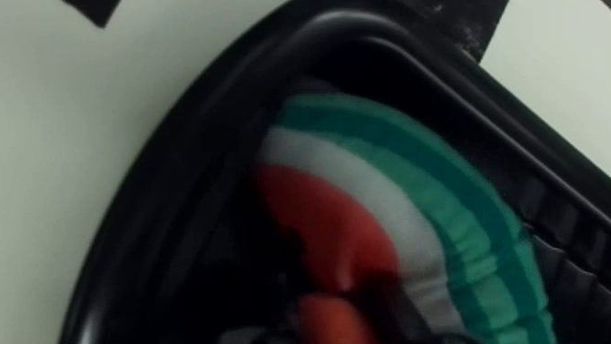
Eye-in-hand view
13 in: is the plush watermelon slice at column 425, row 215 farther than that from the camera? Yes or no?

no

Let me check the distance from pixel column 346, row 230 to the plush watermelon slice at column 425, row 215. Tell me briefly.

About 0.8 in apart.

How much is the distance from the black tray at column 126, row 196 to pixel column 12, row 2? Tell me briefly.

~2.2 in

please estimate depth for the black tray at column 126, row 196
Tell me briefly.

5.5 in or so.

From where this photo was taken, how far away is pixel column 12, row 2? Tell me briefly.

Approximately 6.0 in.

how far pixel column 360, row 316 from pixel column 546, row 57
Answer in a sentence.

They're about 5.0 in apart.

